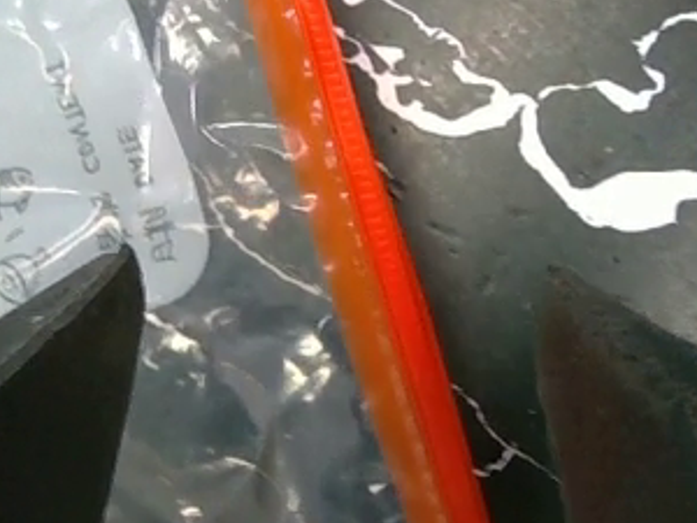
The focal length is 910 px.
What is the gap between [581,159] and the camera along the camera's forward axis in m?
0.177

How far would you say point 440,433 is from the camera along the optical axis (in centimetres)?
17.0

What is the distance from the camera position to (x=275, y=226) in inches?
7.32

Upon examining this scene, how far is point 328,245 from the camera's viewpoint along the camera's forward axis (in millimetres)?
170

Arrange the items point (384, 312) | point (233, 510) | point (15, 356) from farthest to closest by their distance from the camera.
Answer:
point (233, 510) > point (384, 312) > point (15, 356)

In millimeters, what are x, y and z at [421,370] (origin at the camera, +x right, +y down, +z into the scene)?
(13, 20, 170)

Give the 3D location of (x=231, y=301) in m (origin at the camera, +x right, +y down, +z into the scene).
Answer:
(-0.024, 0.008, 0.188)

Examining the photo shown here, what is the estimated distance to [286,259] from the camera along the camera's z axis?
186mm

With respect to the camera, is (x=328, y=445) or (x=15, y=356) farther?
(x=328, y=445)

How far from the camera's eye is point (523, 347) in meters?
0.106

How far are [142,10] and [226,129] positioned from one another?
0.032 meters

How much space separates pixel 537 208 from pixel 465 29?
38mm

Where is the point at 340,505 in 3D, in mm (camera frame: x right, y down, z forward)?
(-2, 48, 185)

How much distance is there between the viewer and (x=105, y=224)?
191 mm

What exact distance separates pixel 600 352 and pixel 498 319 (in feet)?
0.053

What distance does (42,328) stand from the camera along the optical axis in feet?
0.339

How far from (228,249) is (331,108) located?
0.131 feet

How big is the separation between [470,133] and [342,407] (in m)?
0.060

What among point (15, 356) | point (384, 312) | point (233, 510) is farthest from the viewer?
point (233, 510)

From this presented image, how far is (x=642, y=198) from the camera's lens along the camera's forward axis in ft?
0.575

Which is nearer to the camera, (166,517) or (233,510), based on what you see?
(166,517)

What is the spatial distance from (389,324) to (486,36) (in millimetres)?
61
